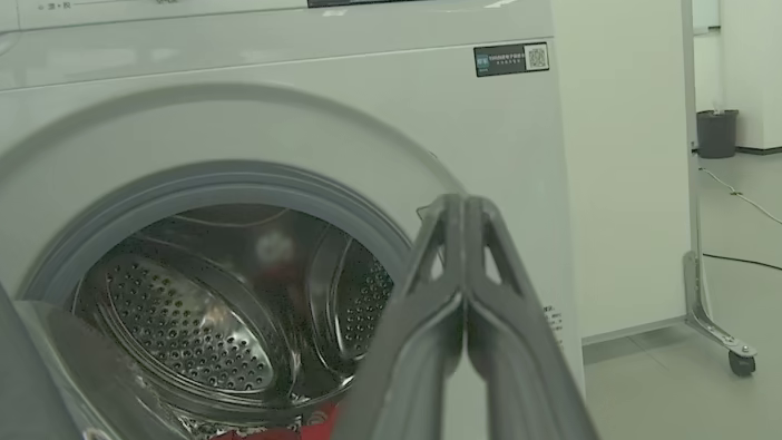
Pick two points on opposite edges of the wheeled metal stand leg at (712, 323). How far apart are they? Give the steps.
Actual span ≈ 22.4 cm
Edge pixels: (684, 275), (744, 376)
Span in the image = √((744 - 684)² + (376 - 275)²) = 117 px
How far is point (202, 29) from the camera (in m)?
0.358
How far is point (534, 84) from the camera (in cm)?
42.9
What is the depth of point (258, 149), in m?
0.381
